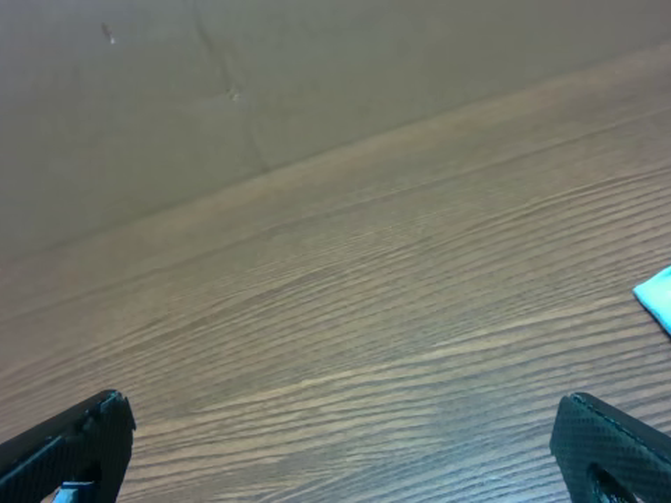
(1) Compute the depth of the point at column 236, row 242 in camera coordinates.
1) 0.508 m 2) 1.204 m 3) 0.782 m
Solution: 1
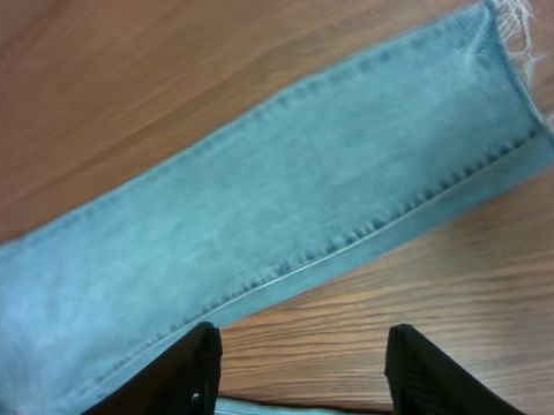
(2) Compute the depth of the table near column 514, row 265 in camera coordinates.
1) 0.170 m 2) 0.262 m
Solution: 2
